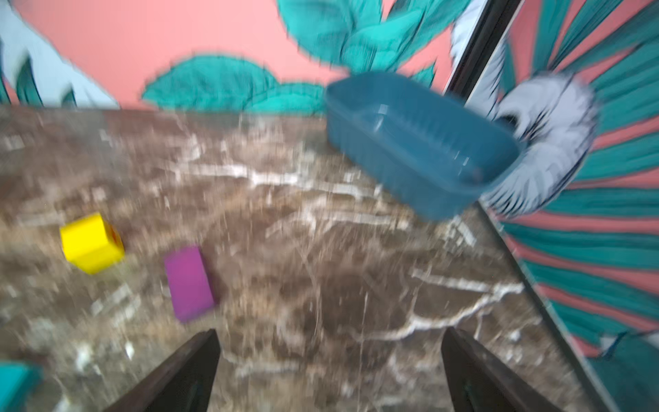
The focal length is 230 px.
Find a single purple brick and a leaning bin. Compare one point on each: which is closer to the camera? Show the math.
Single purple brick: at (191, 282), depth ~ 20.0 cm
Leaning bin: at (374, 167), depth ~ 29.6 cm
Comparison: 20.0 < 29.6
Closer to the camera: single purple brick
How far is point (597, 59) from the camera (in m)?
0.23
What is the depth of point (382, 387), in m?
0.18
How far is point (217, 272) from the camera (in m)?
0.22
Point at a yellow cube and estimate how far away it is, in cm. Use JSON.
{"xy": [91, 242], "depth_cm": 19.7}
